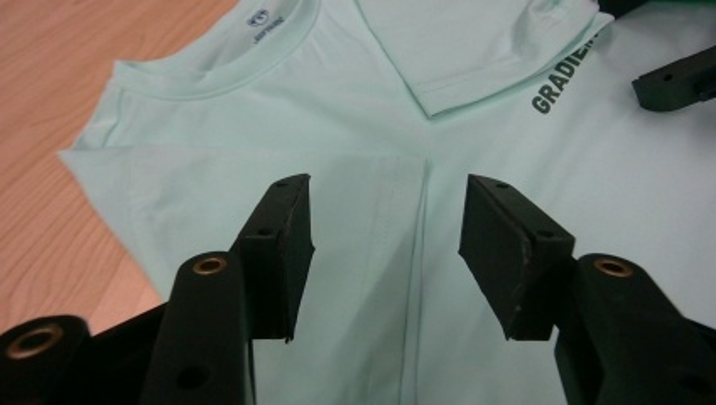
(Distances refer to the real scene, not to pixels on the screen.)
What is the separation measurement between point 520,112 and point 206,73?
15.9 centimetres

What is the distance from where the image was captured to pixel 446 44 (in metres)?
0.20

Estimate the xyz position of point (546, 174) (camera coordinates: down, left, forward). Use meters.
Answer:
(-0.012, -0.083, 0.161)

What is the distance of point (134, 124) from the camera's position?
183 millimetres

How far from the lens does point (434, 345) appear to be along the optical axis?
5.31 inches

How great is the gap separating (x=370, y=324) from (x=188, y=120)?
132 millimetres

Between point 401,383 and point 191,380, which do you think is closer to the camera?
point 191,380

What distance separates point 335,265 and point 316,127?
6.9 centimetres

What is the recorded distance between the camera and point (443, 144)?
170 millimetres

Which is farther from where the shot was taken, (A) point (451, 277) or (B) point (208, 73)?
(B) point (208, 73)

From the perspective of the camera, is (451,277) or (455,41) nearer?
(451,277)

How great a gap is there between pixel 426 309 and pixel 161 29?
0.708 ft

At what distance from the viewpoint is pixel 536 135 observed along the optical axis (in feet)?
0.55

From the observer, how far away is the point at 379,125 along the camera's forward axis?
6.92 inches

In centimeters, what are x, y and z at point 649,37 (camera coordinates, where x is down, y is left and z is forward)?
(-8.6, -15.1, 18.9)

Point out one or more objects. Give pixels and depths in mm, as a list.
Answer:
- shirt (353, 108): 180 mm

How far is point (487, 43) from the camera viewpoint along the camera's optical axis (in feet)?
0.64

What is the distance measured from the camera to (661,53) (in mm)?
184
